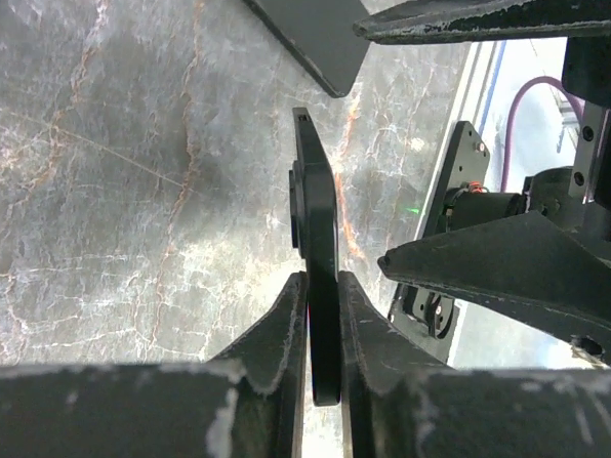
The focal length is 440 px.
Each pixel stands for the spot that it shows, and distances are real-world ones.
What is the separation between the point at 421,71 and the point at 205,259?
257 millimetres

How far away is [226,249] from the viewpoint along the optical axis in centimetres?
25.3

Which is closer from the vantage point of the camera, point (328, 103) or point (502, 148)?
point (328, 103)

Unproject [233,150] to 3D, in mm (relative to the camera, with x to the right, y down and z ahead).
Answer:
(-40, -44, 251)

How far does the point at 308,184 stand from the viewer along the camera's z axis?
113 millimetres

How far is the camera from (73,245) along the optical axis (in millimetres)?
198

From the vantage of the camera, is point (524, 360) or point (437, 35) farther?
point (524, 360)

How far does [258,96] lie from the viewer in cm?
26.0

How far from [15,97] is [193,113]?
7.7 cm

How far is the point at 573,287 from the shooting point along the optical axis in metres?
0.15

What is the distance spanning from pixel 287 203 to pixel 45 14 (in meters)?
0.15

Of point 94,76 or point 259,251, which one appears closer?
point 94,76

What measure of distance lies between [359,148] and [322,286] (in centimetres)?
22.6

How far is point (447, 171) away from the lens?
0.41 m

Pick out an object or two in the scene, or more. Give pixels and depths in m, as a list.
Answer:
- phone (315, 203): 0.112 m

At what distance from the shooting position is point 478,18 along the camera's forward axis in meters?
0.11

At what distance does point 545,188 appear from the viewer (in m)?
0.33

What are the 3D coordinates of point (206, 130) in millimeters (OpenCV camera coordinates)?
(-52, -52, 238)
